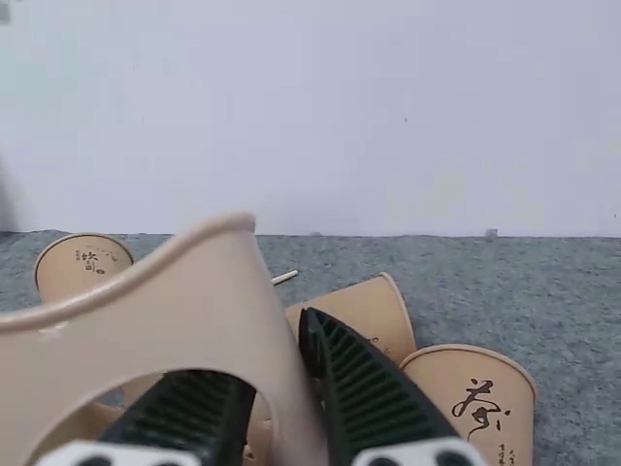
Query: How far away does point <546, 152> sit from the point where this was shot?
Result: 463mm
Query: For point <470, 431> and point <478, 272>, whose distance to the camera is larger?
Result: point <478, 272>
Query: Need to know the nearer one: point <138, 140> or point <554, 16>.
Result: point <554, 16>
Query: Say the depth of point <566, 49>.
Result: 412mm
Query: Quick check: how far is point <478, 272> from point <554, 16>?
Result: 248mm
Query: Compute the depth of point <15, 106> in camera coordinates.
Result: 452mm
